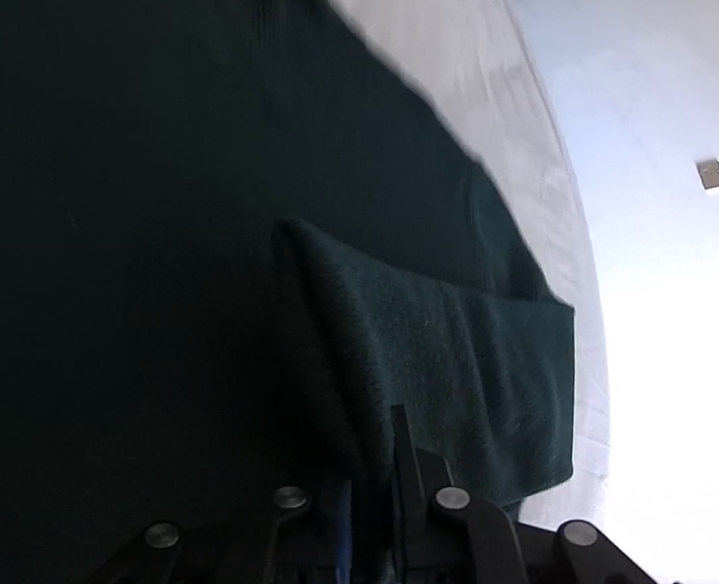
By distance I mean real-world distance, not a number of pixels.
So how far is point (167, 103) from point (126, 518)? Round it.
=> Taking depth into account, point (167, 103) and point (126, 518) are 0.13 m apart.
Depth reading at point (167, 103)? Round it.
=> Seen from the camera, point (167, 103) lies at a depth of 0.12 m.
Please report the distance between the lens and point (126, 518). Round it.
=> The distance from the camera to point (126, 518) is 0.08 m.
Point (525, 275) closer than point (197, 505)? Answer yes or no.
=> no
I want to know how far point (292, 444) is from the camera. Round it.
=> From the viewpoint of this photo, point (292, 444) is 0.13 m away.
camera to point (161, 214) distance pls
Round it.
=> The camera is separated from point (161, 214) by 0.11 m.
